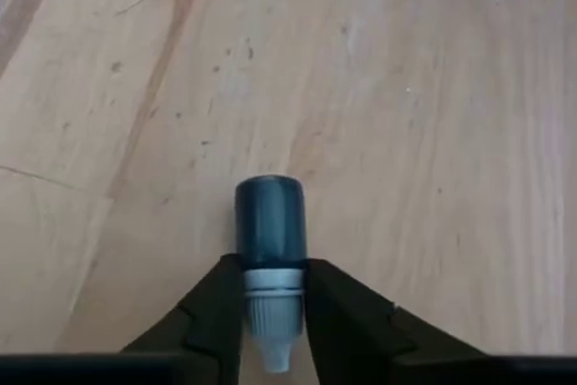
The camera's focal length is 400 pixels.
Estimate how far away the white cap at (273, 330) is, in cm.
9.8
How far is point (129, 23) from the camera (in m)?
0.138
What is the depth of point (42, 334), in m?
0.105
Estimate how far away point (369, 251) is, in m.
0.122
